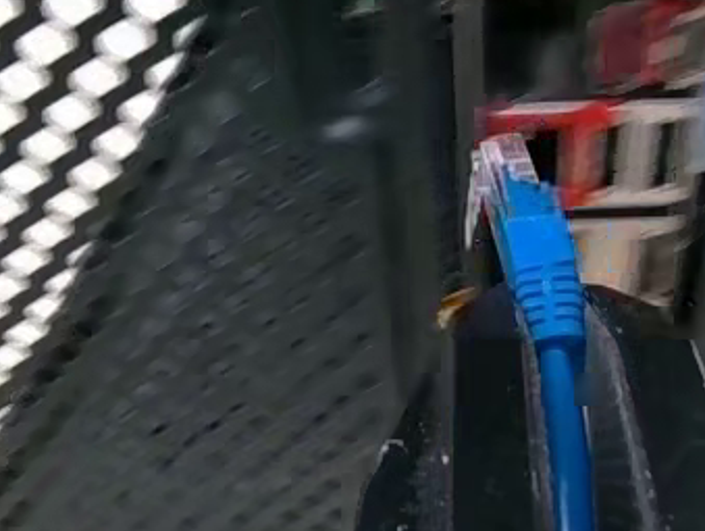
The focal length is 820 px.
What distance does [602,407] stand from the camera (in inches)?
2.88

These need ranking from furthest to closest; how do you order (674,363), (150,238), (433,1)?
(150,238)
(433,1)
(674,363)

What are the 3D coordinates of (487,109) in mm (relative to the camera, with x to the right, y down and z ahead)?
(20, -23, 119)

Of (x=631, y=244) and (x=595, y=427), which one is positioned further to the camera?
(x=631, y=244)

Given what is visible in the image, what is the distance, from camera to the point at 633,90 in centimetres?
11.7

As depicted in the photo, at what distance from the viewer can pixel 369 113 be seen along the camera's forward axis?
11.9 cm

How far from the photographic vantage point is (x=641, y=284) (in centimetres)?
14.0

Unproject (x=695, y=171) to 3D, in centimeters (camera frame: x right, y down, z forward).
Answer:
(5.5, -1.5, 12.5)

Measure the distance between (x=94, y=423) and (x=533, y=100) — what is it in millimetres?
101

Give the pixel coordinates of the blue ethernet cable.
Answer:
(541, 263)

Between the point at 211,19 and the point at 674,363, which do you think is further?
the point at 211,19

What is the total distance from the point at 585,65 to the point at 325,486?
0.339 feet

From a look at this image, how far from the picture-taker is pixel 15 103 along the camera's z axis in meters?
0.12

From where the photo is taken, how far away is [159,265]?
13.7 centimetres

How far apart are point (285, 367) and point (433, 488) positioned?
8.9 cm

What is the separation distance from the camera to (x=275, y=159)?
124 mm

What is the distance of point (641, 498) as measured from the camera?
6.1 centimetres

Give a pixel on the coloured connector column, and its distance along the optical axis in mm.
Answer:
(620, 138), 122 mm

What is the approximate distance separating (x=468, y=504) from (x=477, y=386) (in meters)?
0.01
